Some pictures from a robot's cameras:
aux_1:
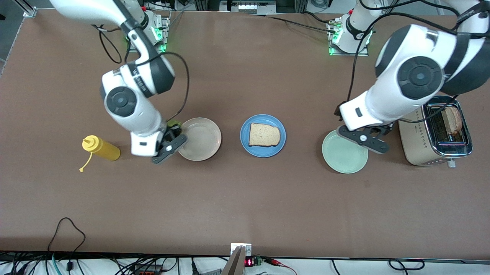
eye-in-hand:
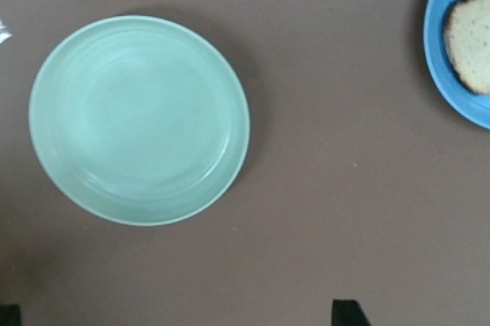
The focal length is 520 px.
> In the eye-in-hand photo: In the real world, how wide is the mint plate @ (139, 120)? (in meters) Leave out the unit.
0.202
